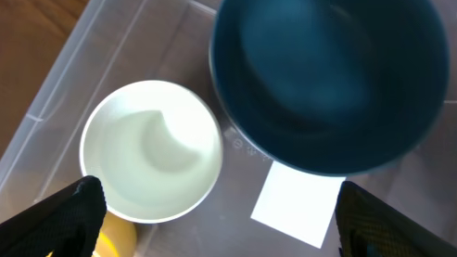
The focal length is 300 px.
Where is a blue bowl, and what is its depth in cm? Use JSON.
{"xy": [331, 57], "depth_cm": 27.4}
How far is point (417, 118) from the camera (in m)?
0.214
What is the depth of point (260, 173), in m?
0.288
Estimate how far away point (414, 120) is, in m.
0.214
